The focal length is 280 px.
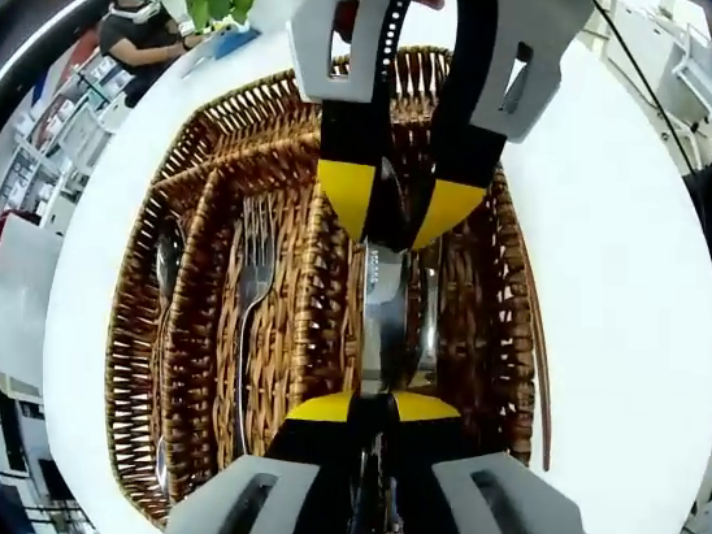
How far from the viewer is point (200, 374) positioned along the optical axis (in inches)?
5.39

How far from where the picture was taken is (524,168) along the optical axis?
153 millimetres

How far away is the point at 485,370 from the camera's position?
0.114 m

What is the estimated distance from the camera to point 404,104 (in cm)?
18.0

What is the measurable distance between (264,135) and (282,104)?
0.108 feet

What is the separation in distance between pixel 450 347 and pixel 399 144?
0.354 feet

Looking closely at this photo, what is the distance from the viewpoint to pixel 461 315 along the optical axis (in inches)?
4.99

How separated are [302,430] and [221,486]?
3.6cm

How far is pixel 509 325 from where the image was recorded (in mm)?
102

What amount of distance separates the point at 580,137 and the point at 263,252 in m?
0.260

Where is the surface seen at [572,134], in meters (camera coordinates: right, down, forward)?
(0.174, -0.110, 0.151)

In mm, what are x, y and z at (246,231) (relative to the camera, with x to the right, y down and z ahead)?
(-74, -24, 175)

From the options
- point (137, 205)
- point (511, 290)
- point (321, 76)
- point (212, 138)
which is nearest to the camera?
point (321, 76)

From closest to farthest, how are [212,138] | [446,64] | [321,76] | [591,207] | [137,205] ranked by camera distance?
[321,76], [591,207], [446,64], [212,138], [137,205]

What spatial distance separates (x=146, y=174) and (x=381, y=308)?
0.407m

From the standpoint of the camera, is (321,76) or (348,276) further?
(348,276)

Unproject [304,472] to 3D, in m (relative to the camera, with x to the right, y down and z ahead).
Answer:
(-0.014, 0.054, 0.057)

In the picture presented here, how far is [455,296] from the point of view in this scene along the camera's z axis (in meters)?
0.130

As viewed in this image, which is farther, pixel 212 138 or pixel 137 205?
pixel 137 205

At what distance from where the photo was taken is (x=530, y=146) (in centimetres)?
15.7

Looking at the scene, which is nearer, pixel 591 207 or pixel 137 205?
pixel 591 207

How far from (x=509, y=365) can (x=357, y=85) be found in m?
0.122

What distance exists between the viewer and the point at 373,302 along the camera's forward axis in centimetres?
12.1
